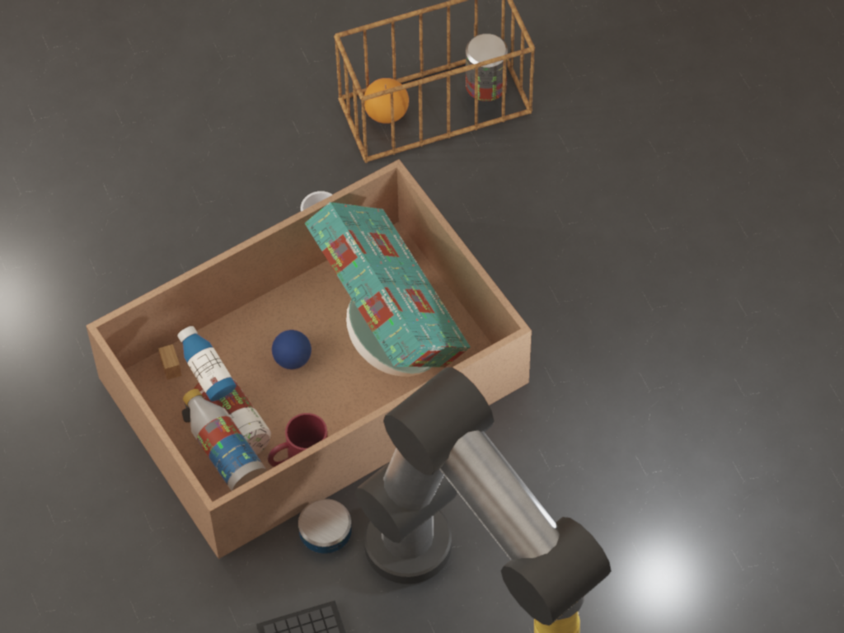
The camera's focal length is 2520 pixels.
[INFO] the spot at <377, 92> distance from viewpoint (metres): 4.29
[INFO] the block at <170, 362> distance from lens (metres): 4.20
[INFO] the bottle at <222, 441> depth from viewpoint (metres): 4.02
[INFO] the spot at <261, 286> z distance from camera (metres): 4.28
